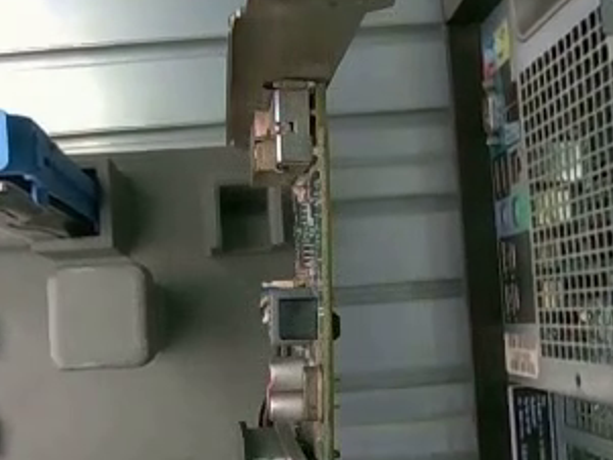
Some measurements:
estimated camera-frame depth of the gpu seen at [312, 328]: 15.4 cm
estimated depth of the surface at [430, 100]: 38.2 cm
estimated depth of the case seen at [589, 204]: 27.3 cm
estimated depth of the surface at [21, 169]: 21.1 cm
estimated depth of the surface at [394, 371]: 36.9 cm
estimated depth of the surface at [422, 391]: 36.9 cm
